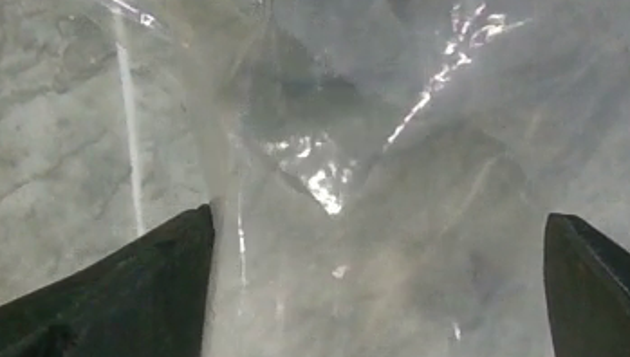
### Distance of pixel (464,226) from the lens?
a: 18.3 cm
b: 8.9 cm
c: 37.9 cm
a

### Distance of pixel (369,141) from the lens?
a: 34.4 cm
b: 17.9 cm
b

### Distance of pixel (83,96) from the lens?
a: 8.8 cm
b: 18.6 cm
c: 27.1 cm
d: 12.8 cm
b

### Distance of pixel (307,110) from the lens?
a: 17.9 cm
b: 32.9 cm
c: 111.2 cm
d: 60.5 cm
a

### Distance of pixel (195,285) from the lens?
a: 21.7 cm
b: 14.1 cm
b

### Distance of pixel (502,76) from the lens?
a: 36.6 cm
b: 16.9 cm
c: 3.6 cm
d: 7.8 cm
b

